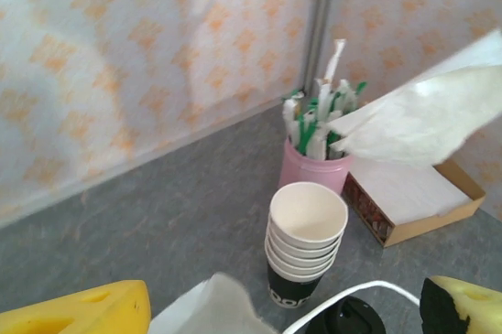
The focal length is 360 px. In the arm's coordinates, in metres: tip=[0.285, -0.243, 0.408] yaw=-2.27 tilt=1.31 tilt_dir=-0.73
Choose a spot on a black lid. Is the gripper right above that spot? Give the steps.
Black lid: pixel (356, 329)
Going straight down, the gripper lands: below the image
Offset right in the image ~ 0.127 m
Offset up in the image ~ 0.142 m
Image right, in the arm's axes = (cos(yaw), sin(yaw)) = (cos(-2.27), sin(-2.27)) = (-0.644, -0.765)
Image up, in the arm's axes = (-sin(yaw), cos(yaw)) = (0.765, -0.644)
Move = offset right * image right + offset up * image up = 0.127 * (-0.644, -0.765) + 0.142 * (0.765, -0.644) = (0.027, -0.189) m
Target = tip + move = (0.285, -0.243) + (0.027, -0.189) = (0.312, -0.432) m
Distance to move = sqrt(0.027**2 + (-0.189)**2) = 0.191 m
Lined up (within 0.02 m)? 0.191 >= 0.02, so no
